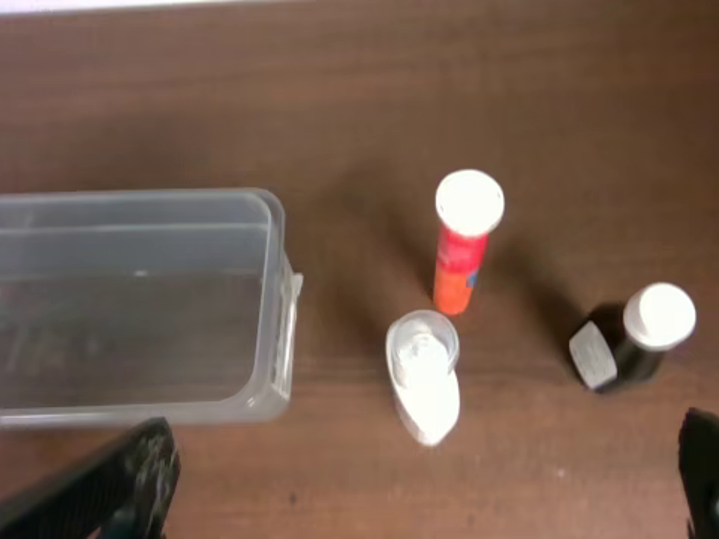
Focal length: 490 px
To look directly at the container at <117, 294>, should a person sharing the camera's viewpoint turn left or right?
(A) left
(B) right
A
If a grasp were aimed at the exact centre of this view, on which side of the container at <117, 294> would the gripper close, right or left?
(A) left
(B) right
B
